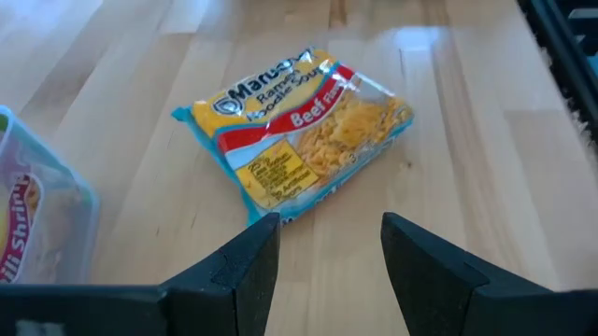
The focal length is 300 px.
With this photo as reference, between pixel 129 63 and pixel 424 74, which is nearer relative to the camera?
pixel 424 74

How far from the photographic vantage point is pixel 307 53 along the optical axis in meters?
0.230

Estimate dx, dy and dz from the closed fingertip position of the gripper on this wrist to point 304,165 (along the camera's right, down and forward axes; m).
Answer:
(-0.009, -0.022, 0.077)

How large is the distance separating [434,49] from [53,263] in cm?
33.0

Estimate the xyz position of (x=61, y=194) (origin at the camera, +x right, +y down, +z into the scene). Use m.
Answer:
(-0.150, 0.015, 0.187)

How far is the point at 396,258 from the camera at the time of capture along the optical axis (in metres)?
0.092

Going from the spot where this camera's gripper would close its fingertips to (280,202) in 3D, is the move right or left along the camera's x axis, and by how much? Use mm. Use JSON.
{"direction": "left", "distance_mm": 22}

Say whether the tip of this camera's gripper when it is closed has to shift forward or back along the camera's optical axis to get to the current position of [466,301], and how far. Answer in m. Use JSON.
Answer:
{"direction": "back", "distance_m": 0.050}

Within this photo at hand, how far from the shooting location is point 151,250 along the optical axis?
0.199m

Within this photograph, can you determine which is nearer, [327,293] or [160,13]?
[327,293]

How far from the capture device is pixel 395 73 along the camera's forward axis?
0.264 m

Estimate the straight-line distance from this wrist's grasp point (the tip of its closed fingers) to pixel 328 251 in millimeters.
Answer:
85

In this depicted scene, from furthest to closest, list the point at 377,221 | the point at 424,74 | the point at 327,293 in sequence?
the point at 424,74 → the point at 377,221 → the point at 327,293

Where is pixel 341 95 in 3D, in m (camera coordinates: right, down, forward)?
(0.028, -0.052, 0.209)

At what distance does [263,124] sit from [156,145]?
10.4 centimetres

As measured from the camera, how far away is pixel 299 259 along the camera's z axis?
188mm

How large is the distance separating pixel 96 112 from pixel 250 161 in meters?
0.181

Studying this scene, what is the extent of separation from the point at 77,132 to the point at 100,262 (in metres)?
0.130

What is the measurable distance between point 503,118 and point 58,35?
1.500ft

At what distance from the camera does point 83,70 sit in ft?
0.995

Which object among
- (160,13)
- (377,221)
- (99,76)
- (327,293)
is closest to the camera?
(327,293)

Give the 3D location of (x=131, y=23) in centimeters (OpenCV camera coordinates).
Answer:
(-19.3, -16.7, 34.0)

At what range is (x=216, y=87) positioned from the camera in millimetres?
274

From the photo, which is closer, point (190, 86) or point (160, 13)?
point (190, 86)

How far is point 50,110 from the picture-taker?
0.909 ft

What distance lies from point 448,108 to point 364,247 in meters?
0.135

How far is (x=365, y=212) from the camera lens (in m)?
0.200
